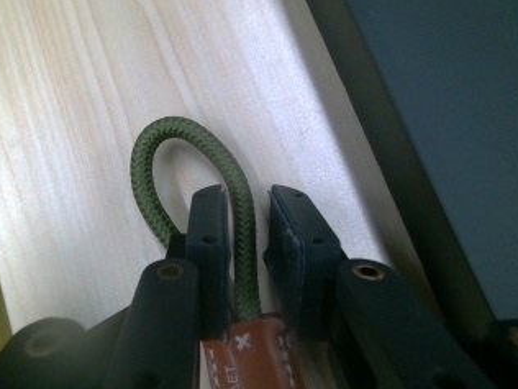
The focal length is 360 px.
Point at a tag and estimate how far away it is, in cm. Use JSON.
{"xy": [251, 361], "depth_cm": 8.1}
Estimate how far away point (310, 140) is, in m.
0.115
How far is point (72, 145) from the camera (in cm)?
12.7
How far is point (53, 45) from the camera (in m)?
0.133
